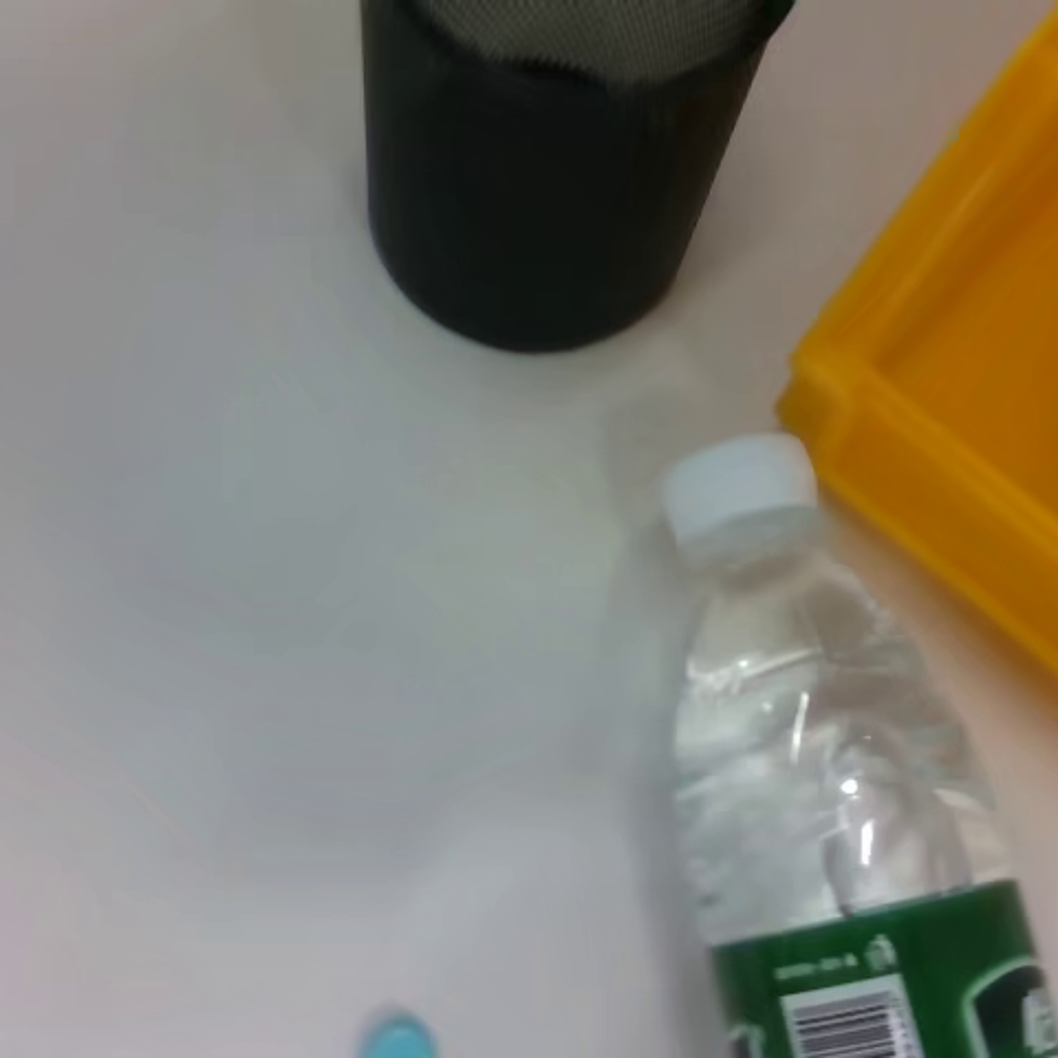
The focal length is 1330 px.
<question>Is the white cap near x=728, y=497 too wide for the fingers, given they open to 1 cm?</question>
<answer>Yes.</answer>
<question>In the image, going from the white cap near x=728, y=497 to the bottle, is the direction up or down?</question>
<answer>Down.</answer>
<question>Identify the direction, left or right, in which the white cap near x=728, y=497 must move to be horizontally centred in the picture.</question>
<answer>Left.</answer>
